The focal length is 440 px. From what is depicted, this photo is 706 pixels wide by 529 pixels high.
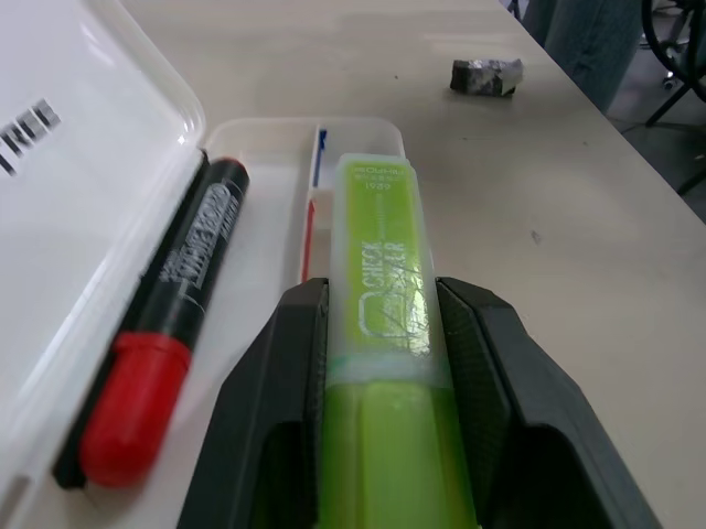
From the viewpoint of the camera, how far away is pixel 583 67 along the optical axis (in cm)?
78.4

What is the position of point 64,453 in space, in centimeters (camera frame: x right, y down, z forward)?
(-6.4, 4.2, 9.5)

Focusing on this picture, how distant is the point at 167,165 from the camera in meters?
0.173

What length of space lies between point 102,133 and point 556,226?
0.170 meters

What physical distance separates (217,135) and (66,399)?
5.33 inches

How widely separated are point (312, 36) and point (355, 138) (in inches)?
6.42

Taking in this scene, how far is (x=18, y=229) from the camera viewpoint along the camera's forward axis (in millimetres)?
110

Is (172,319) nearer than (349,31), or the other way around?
(172,319)

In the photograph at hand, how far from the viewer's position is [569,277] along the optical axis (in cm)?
15.1

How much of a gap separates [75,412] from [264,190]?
11.0 cm

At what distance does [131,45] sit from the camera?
0.175m

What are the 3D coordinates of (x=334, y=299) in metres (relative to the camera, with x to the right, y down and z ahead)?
(-0.004, 0.007, 0.095)

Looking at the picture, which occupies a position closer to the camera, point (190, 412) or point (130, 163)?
point (190, 412)

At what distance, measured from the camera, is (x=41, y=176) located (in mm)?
120

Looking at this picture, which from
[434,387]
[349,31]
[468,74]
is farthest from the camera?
[349,31]

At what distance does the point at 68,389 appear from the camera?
0.103 metres

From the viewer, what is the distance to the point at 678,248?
162 millimetres

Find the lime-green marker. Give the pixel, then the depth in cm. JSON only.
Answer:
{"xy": [380, 330], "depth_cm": 8.7}
